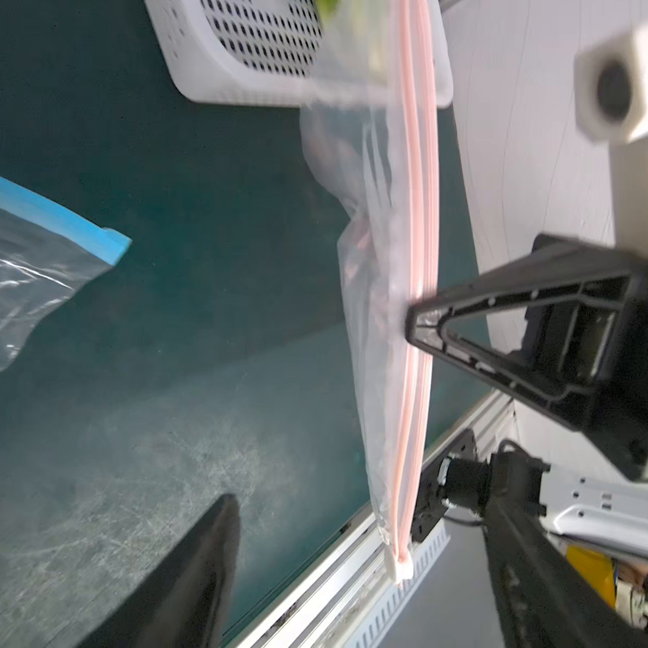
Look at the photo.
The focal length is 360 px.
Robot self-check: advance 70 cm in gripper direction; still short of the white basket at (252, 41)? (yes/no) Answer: no
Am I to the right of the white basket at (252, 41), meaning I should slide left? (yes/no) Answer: yes
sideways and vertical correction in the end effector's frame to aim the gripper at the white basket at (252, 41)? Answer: left 10.8 cm / up 14.8 cm
